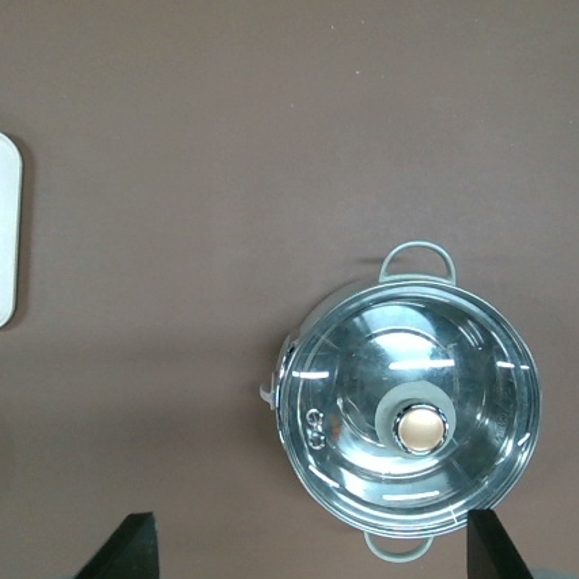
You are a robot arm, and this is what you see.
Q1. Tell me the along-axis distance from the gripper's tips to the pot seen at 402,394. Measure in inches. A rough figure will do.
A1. 11

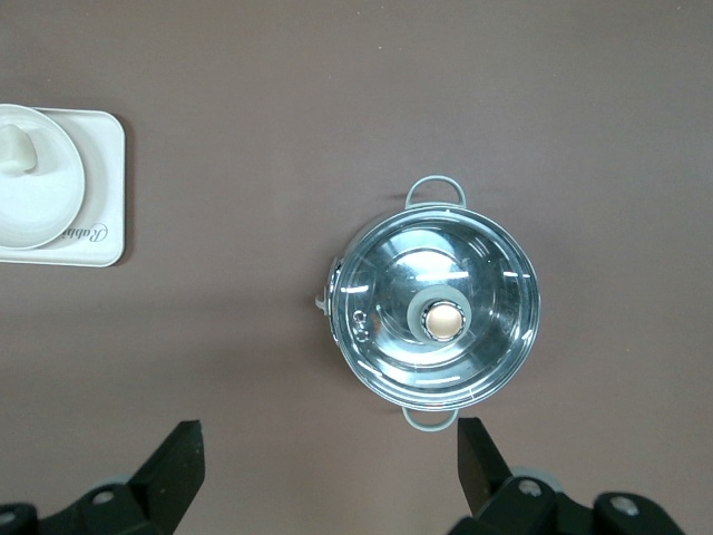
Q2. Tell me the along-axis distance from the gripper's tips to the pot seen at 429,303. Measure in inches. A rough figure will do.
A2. 12

